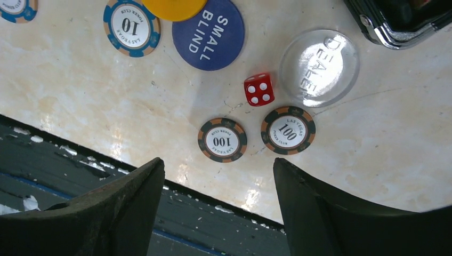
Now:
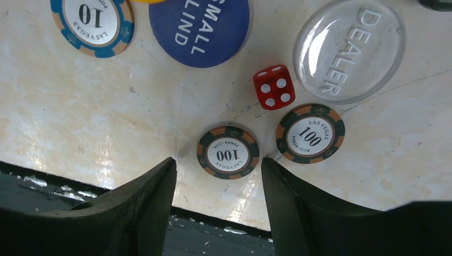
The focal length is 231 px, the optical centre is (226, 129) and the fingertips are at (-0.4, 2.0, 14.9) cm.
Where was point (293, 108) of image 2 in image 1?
[275, 108]
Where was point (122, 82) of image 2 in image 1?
[146, 76]
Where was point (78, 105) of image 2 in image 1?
[111, 91]
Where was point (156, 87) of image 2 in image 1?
[172, 82]
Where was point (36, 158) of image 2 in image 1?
[72, 131]
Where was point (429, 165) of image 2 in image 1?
[386, 166]
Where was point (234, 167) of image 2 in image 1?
[227, 152]
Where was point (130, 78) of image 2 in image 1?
[152, 74]
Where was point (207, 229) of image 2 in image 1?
[200, 206]
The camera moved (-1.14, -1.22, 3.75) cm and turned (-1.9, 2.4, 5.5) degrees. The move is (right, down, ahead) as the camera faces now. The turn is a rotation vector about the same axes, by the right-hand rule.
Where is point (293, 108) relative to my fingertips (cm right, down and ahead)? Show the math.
Same point in image 1: (275, 108)
Lens distortion: small
With the camera's turn undone = (275, 108) rotated by (1.9, -2.4, -5.5) degrees = (263, 96)
Shift in x = 263 − 293 = -30 px
Pixels from centre = 263 − 226 = 37 px
Depth = (focal length × move right − pixels from centre × move ahead) / shift = (231 × (-1.14) − 37 × 3.75) / (-30) = (-263.34 − 138.75) / (-30) = -402.09 / (-30) = 13.4 cm
Right of the camera = (x − centre x) × depth / focal length = (293 − 226) × 13.4 / 231 = 3.9 cm
Down from the camera = (y − centre y) × depth / focal length = (108 − 129) × 13.4 / 231 = -1.2 cm
Offset = (right, down, depth) − fingertips = (3.9, -1.2, 13.4) − (-0.4, 2.0, 14.9) = (4.3, -3.2, -1.5) cm
Would closing now pinch that exact spot? no
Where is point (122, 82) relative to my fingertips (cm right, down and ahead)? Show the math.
Same point in image 1: (146, 76)
Lens distortion: small
With the camera's turn undone = (146, 76) rotated by (1.9, -2.4, -5.5) degrees = (129, 76)
Shift in x = 129 − 122 = 7 px, too small to triangulate
Depth ≈ 13.1 cm
Right of the camera = (x − centre x) × depth / focal length = (122 − 226) × 13.1 / 231 = -5.9 cm
Down from the camera = (y − centre y) × depth / focal length = (82 − 129) × 13.1 / 231 = -2.7 cm
Offset = (right, down, depth) − fingertips = (-5.9, -2.7, 13.1) − (-0.4, 2.0, 14.9) = (-5.5, -4.7, -1.8) cm
Would closing now pinch that exact spot? no
